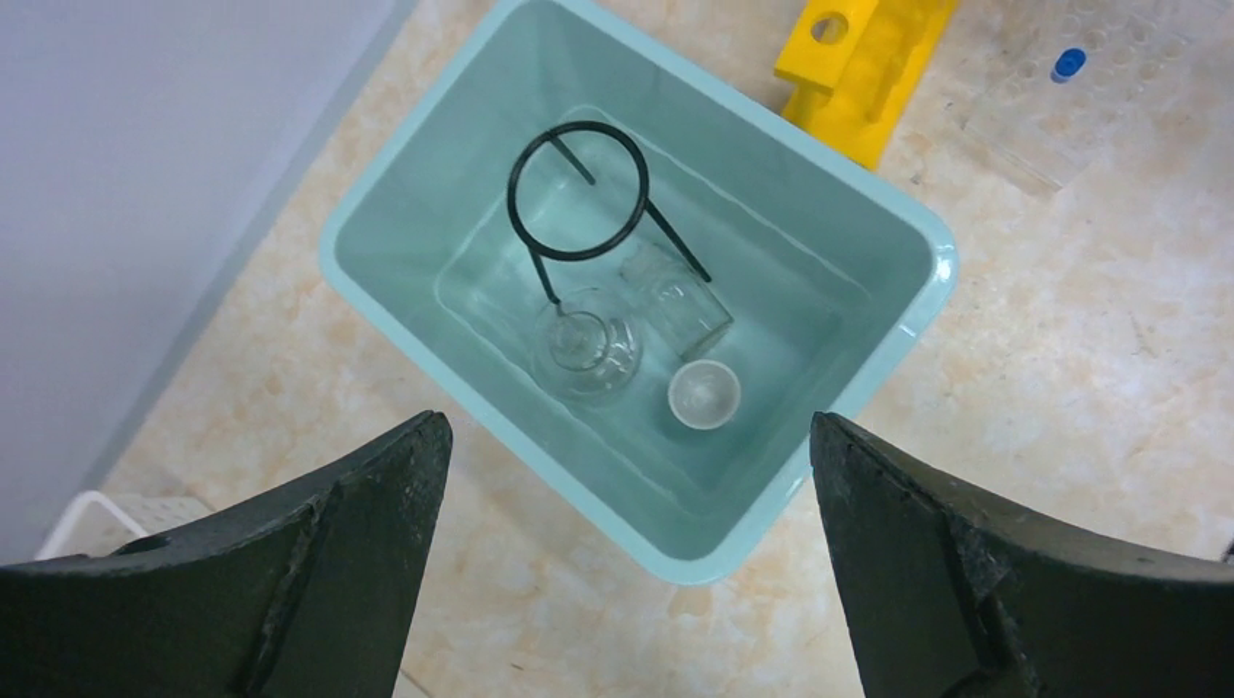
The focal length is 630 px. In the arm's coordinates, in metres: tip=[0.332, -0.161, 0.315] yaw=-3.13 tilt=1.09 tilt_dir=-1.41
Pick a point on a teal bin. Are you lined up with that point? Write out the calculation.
Teal bin: pixel (824, 253)
Where the gripper would land, going straight down: (748, 459)
Gap right in the image ≈ 0.055 m
Gap up in the image ≈ 0.125 m
Image right, in the arm's axes = (cos(yaw), sin(yaw)) = (cos(-3.13), sin(-3.13)) = (-1.000, -0.012)
Image up, in the arm's axes = (-sin(yaw), cos(yaw)) = (0.012, -1.000)
Move = gap right × image right + gap up × image up = 0.055 × (-1.000, -0.012) + 0.125 × (0.012, -1.000) = (-0.053, -0.126) m
New position = tip + move = (0.332, -0.161) + (-0.053, -0.126) = (0.279, -0.287) m
Distance to move = √((-0.053)² + (-0.126)²) = 0.137 m
Lined up (within 0.02 m)? 0.137 ≥ 0.02, so no
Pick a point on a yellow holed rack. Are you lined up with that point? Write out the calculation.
Yellow holed rack: pixel (828, 57)
Where the gripper would land, going straight down: (748, 459)
Gap right in the image ≈ 0.064 m
Gap up in the image ≈ 0.230 m
Image right, in the arm's axes = (cos(yaw), sin(yaw)) = (cos(-3.13), sin(-3.13)) = (-1.000, -0.012)
Image up, in the arm's axes = (-sin(yaw), cos(yaw)) = (0.012, -1.000)
Move = gap right × image right + gap up × image up = 0.064 × (-1.000, -0.012) + 0.230 × (0.012, -1.000) = (-0.061, -0.231) m
New position = tip + move = (0.332, -0.161) + (-0.061, -0.231) = (0.271, -0.392) m
Distance to move = √((-0.061)² + (-0.231)²) = 0.239 m
Lined up (within 0.02 m)? 0.239 ≥ 0.02, so no
